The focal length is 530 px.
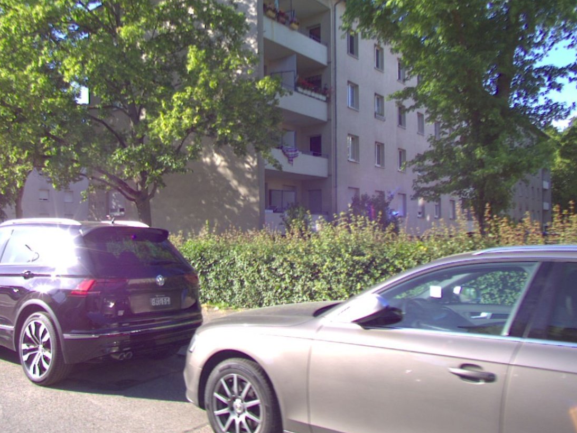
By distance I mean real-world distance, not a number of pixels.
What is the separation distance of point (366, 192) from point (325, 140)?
181 inches

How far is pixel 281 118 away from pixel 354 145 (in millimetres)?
13810

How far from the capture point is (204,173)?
2334 cm

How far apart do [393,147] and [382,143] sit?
1.57 meters

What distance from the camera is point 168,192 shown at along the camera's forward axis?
24.6 m

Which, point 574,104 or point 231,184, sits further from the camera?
point 231,184

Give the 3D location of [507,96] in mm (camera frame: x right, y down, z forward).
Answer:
(6567, -3556, 17376)

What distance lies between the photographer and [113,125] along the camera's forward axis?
23.1 m

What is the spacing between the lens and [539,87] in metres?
17.6

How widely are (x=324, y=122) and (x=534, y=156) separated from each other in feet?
41.0

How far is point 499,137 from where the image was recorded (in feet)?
58.4

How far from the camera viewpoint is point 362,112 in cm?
3003

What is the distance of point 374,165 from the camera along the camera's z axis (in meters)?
31.2

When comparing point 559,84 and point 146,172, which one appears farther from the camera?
point 146,172

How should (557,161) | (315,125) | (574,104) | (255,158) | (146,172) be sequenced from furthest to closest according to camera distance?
(315,125) → (255,158) → (146,172) → (574,104) → (557,161)

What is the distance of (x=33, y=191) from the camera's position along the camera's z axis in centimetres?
5620

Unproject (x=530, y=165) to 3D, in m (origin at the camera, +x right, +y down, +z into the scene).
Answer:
(6.81, -1.43, 16.38)

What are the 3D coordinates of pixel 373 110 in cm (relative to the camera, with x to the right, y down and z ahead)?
(477, -590, 3145)

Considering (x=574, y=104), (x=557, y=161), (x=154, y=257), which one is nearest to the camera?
(x=154, y=257)

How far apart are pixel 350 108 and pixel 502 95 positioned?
12.2m

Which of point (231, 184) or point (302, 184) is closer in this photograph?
point (231, 184)

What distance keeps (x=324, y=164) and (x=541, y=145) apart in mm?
11533

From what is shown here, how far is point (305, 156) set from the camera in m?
25.3
